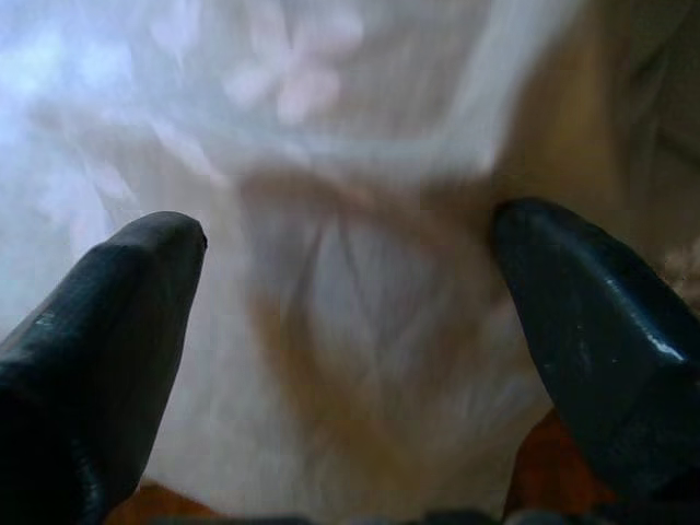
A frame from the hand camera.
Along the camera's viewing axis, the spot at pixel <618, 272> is 7 cm out.
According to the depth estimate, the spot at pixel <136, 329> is 6 cm from the camera.
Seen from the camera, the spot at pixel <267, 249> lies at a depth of 12 cm.
